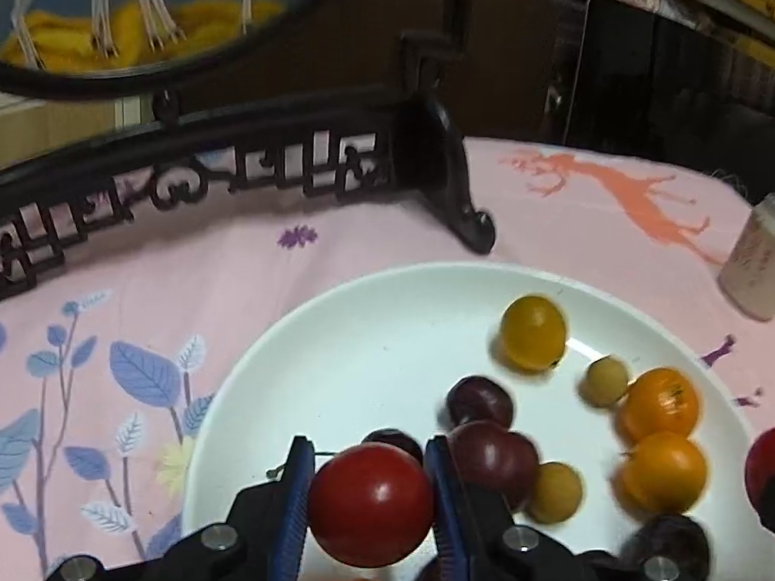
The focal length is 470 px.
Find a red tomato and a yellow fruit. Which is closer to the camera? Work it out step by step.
Red tomato: pixel (372, 506), depth ≈ 9.7 cm
Yellow fruit: pixel (533, 333), depth ≈ 21.9 cm
Depths: 9.7 < 21.9
Closer: red tomato
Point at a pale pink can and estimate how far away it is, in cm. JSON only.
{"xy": [764, 260], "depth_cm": 26.6}
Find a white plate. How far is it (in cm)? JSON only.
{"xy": [368, 348], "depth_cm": 22.8}
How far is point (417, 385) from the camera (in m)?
0.224
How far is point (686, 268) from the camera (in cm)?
32.9
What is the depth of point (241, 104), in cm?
25.6
